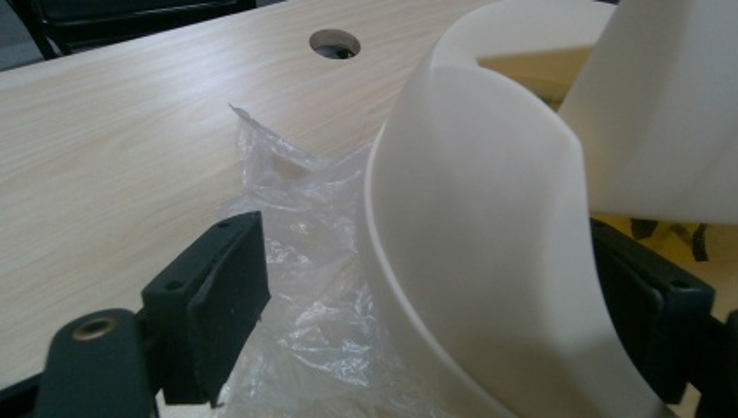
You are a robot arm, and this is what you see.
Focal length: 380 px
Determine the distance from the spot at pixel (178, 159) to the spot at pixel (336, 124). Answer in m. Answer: 0.119 m
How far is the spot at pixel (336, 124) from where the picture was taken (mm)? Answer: 303 mm
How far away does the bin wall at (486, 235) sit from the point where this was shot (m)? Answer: 0.066 m
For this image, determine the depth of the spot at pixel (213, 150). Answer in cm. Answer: 27.1 cm
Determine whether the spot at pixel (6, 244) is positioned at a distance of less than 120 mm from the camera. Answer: no
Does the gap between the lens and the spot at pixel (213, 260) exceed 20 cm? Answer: no
